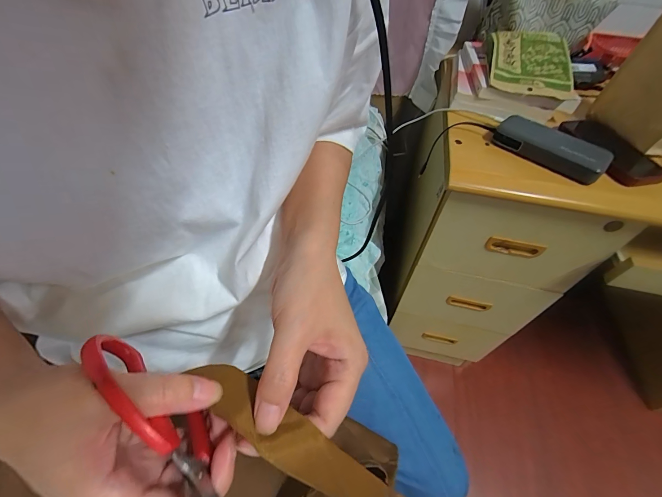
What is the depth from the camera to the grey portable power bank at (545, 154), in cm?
49.3
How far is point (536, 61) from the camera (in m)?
0.587
